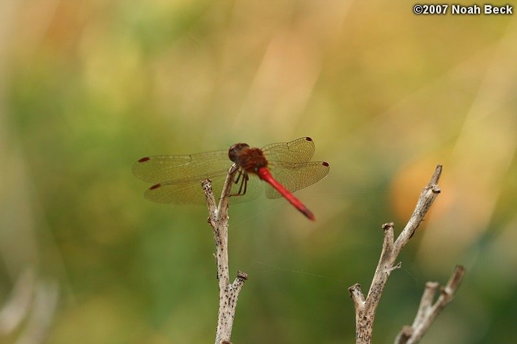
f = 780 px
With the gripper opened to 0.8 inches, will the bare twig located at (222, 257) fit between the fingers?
Yes.
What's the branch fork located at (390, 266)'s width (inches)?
Around 0.9 inches across.
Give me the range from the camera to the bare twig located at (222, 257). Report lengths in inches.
About 8.7 inches.
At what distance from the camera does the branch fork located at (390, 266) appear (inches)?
8.2 inches or so.
